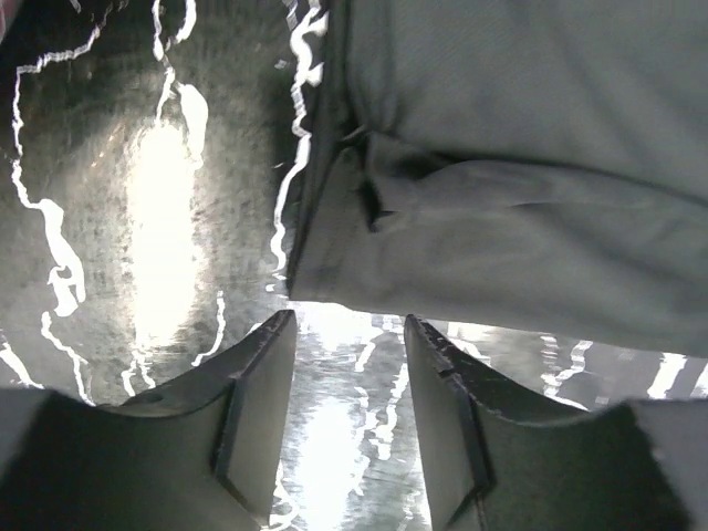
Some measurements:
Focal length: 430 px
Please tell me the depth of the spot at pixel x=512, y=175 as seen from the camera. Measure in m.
Roughly 0.192 m

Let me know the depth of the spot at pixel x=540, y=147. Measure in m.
Roughly 0.200 m

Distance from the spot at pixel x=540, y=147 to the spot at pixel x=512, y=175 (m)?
Roughly 0.023 m

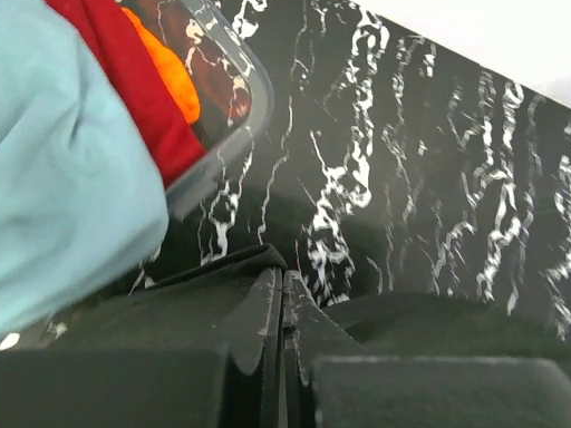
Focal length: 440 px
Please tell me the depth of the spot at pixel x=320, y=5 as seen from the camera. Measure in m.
Roughly 0.455 m

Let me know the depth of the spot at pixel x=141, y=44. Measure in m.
Roughly 0.321 m

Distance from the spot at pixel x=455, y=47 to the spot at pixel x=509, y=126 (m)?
Roughly 0.120 m

